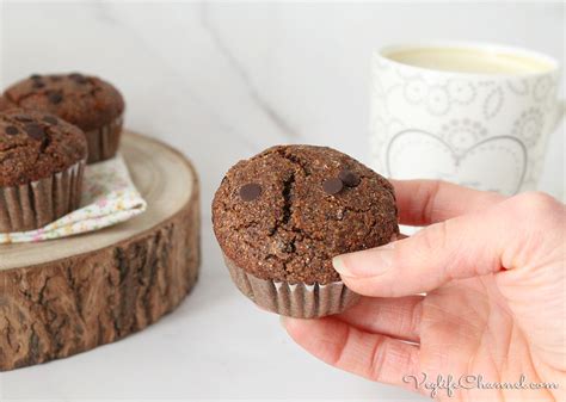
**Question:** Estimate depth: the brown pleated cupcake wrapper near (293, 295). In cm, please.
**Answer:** Around 41.3cm.

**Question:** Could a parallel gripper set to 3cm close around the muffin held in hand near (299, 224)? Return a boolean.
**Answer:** False

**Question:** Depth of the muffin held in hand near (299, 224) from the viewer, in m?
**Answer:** Around 0.401m.

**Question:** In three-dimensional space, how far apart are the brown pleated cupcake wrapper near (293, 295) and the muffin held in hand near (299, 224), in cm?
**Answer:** Around 2.8cm.

